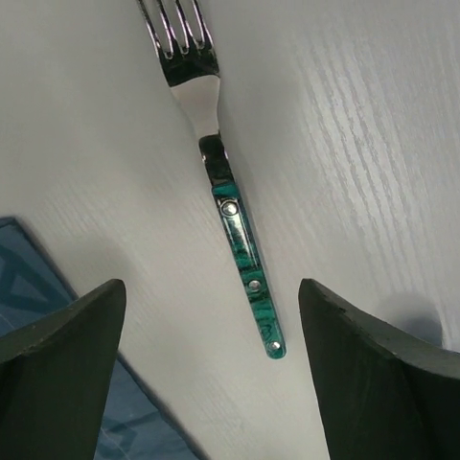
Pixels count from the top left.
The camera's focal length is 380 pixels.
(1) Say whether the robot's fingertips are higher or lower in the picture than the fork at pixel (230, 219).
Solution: lower
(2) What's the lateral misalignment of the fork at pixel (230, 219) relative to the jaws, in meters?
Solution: right: 0.009 meters
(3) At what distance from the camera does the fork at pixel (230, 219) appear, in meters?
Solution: 0.182 meters
